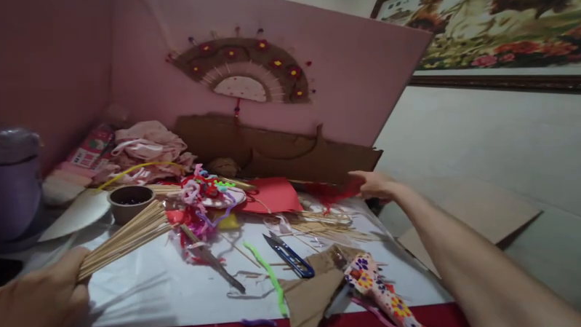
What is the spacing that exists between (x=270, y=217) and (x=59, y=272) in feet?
1.207

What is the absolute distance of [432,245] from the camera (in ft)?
1.120

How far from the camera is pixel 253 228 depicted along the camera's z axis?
18.66 inches

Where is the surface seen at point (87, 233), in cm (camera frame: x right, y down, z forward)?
(-32.6, 15.2, 33.2)

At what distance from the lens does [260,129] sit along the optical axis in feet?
2.076

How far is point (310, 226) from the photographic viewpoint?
537mm

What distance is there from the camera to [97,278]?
0.285m

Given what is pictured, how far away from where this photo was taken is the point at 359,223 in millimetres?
607

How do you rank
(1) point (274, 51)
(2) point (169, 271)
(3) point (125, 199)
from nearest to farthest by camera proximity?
1. (2) point (169, 271)
2. (3) point (125, 199)
3. (1) point (274, 51)

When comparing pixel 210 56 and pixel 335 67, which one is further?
pixel 335 67

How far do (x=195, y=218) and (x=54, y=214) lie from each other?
0.762ft

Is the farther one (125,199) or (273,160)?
(273,160)

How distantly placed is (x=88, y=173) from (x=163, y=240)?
0.751 feet

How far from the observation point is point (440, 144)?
172.7cm

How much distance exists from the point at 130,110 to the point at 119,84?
8.9cm

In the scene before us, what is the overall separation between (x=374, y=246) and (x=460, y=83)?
148.4 centimetres

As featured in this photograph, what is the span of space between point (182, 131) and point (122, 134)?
17.1cm

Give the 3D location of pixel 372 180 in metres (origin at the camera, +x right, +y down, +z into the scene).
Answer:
(0.156, 0.041, 0.504)

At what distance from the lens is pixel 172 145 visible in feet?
1.806

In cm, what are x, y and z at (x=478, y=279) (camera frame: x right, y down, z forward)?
(17.7, 14.6, 28.7)

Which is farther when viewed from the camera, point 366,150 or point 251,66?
point 366,150

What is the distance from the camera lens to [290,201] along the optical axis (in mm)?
549

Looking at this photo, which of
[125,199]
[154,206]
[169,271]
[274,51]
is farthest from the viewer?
[274,51]
